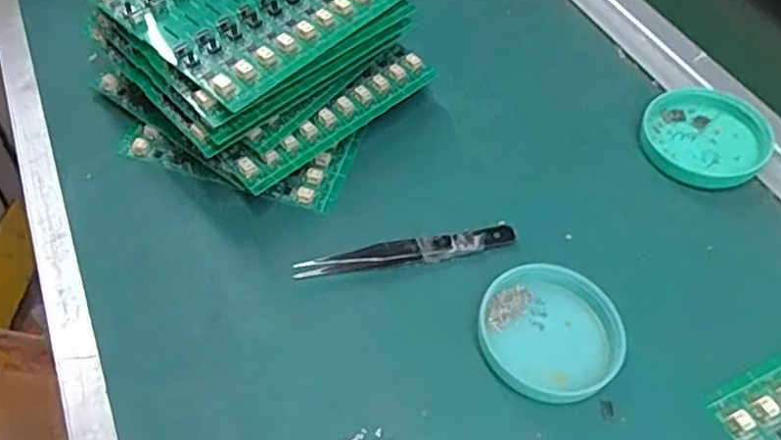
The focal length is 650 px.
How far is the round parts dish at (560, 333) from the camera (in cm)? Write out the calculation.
Opposite edges: (477, 336), (627, 336)
Physical size across the line of sight ≈ 7.2 cm
Size in pixels = 627 - 477 = 150 px
Distance from the camera = focal length × physical size / size in pixels = 650 × 7.2 / 150 = 31.2 cm
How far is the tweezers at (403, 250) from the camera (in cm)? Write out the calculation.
Opposite edges: (292, 271), (515, 235)
Physical size across the line of sight ≈ 11.8 cm
Size in pixels = √((515 - 292)² + (271 - 235)²) = 226 px
Distance from the camera = focal length × physical size / size in pixels = 650 × 11.8 / 226 = 33.9 cm
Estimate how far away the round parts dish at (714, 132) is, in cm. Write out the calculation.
Opposite edges: (639, 138), (774, 138)
Physical size across the line of sight ≈ 8.0 cm
Size in pixels = 774 - 639 = 135 px
Distance from the camera = focal length × physical size / size in pixels = 650 × 8.0 / 135 = 38.5 cm
